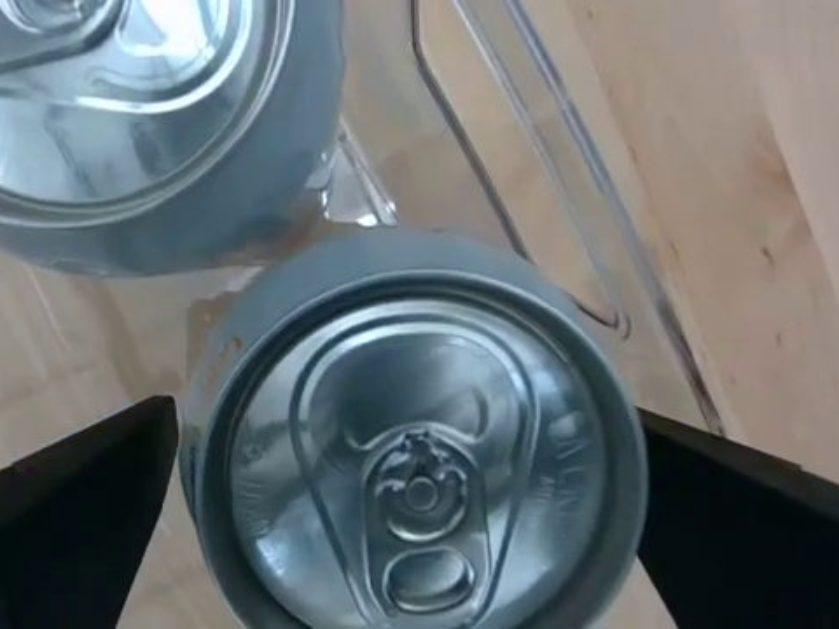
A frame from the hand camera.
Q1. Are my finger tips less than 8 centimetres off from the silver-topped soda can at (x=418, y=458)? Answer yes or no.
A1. yes

